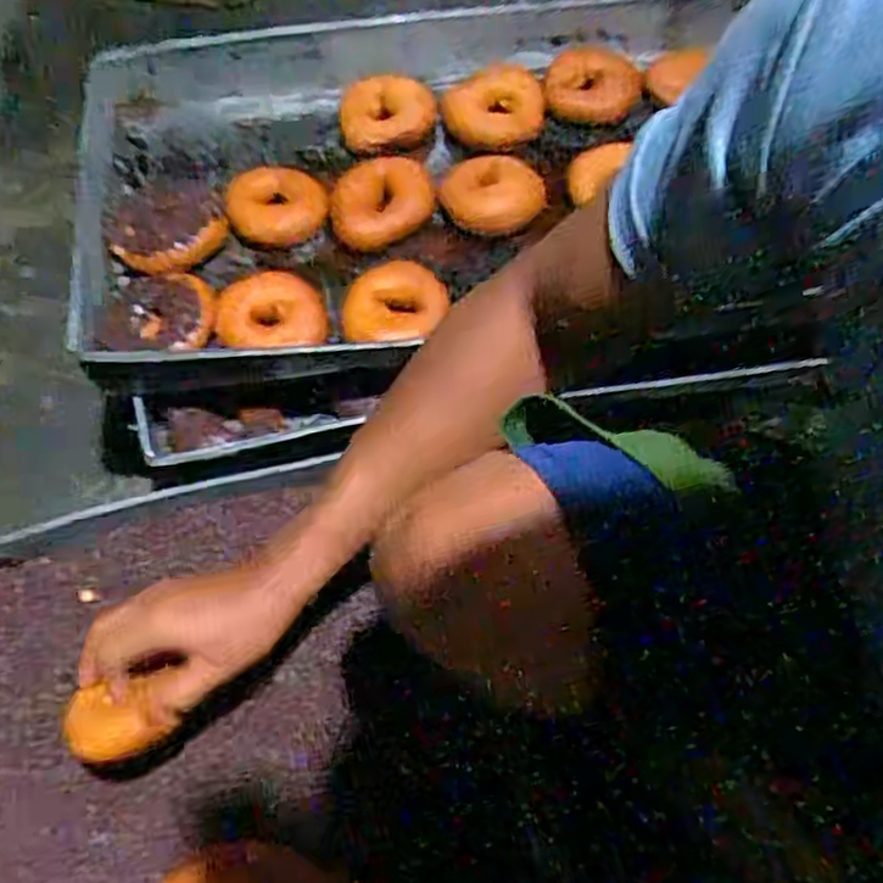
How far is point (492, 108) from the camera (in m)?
0.813
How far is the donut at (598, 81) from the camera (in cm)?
84.1
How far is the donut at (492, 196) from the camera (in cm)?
78.2
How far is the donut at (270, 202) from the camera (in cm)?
80.3
